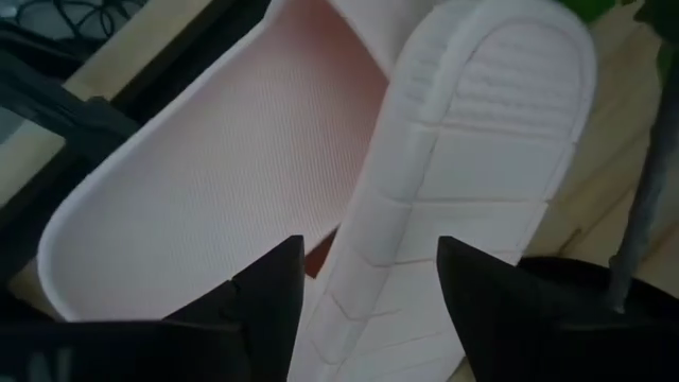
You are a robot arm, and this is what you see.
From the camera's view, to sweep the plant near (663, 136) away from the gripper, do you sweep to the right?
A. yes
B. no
A.
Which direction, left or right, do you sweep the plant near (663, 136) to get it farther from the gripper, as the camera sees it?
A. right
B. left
A.
